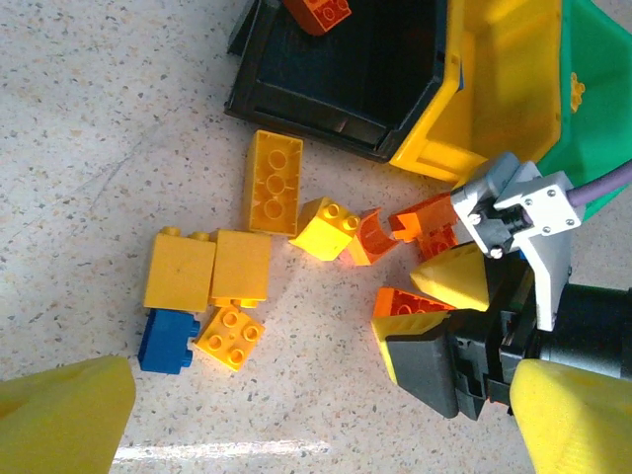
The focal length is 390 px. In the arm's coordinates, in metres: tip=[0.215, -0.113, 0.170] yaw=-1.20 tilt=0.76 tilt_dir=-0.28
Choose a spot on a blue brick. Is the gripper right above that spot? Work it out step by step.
Blue brick: at (163, 341)
Going straight down, the gripper lands at: (200, 322)
Offset right in the picture ~ -0.019 m
Offset up in the picture ~ -0.009 m
Picture right, in the arm's axes = (cos(yaw), sin(yaw)) = (cos(-1.20), sin(-1.20)) = (0.362, -0.932)
Picture up, in the arm's axes = (-sin(yaw), cos(yaw)) = (0.932, 0.362)
Move = offset right * picture right + offset up * picture up = -0.019 * (0.362, -0.932) + (-0.009) * (0.932, 0.362) = (-0.015, 0.014) m
New position = tip + move = (0.215, -0.113) + (-0.015, 0.014) = (0.200, -0.099) m
Distance to move = sqrt((-0.015)**2 + 0.014**2) = 0.021 m
Lined up (within 0.02 m)? 0.021 >= 0.02, so no
